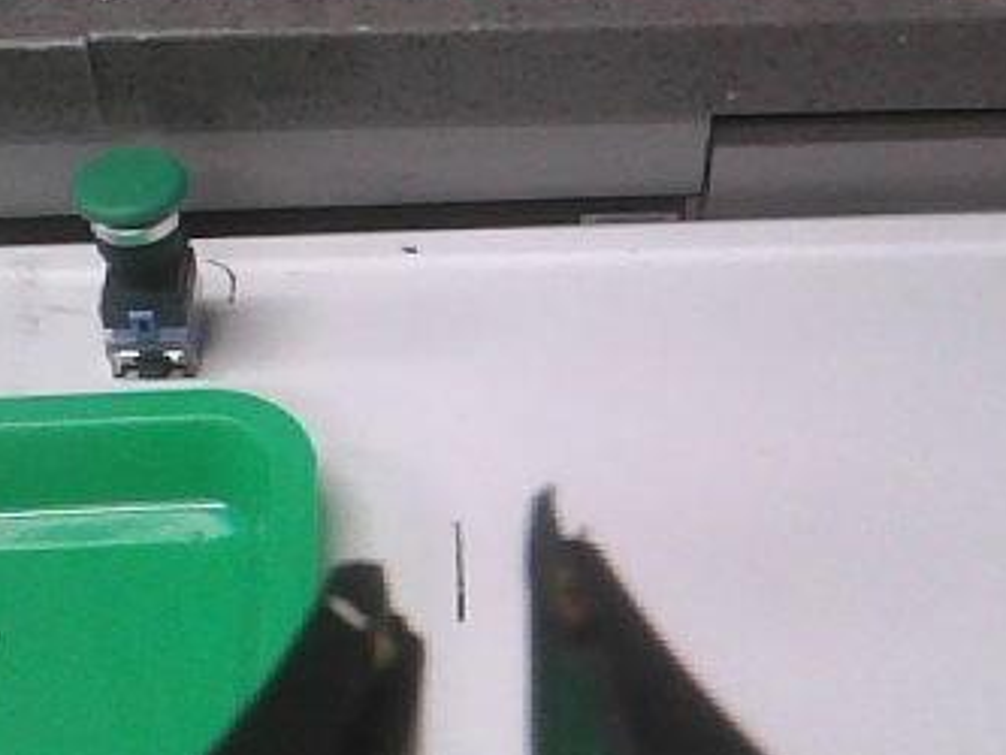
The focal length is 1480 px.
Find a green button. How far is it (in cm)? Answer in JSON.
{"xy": [137, 185], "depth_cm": 48.3}
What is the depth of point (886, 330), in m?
0.532
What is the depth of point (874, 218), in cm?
58.3
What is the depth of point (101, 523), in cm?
46.7
